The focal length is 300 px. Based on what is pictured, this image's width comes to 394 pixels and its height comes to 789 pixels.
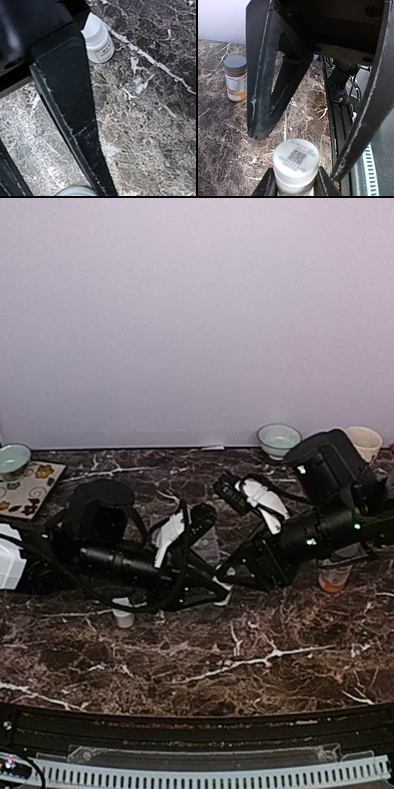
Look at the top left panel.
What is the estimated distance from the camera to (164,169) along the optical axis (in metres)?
0.29

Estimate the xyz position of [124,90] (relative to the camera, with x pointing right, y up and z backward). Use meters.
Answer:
(0.029, 0.008, -0.329)

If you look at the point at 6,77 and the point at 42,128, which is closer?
the point at 6,77

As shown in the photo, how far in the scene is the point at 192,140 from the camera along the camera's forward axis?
0.30 metres

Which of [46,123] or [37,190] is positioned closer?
[37,190]

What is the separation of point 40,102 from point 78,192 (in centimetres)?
25.3

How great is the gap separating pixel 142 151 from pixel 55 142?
9.6 centimetres

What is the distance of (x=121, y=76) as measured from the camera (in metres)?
0.34

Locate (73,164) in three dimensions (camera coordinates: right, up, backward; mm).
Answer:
(-25, -71, -319)

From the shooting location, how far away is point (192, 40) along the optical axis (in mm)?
325

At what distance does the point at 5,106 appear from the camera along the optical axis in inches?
14.14

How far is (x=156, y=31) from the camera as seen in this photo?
1.116ft

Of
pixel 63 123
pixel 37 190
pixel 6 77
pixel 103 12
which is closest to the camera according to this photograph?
pixel 63 123

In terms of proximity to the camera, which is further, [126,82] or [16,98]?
[16,98]

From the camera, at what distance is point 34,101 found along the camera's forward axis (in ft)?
1.16

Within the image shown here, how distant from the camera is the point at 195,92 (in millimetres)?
309

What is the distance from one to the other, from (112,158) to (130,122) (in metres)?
0.04

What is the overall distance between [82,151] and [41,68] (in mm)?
34

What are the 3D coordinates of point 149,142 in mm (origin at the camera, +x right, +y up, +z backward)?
(54, -47, -307)

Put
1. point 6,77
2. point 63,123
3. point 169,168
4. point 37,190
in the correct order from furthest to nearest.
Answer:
point 37,190
point 169,168
point 6,77
point 63,123

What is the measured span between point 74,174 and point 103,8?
8.04 inches

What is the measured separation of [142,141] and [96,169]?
0.656ft

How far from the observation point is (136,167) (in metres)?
0.30
